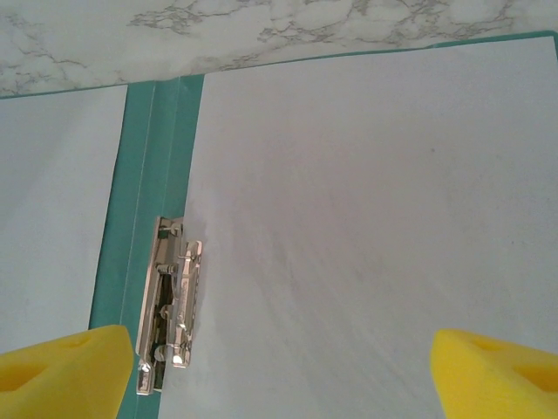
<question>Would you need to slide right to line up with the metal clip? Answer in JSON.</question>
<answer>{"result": false}</answer>
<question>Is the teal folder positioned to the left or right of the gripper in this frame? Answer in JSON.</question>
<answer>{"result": "left"}</answer>
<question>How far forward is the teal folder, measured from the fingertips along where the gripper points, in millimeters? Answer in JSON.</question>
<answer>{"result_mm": 144}</answer>
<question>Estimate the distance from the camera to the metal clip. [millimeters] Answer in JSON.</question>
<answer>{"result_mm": 196}</answer>
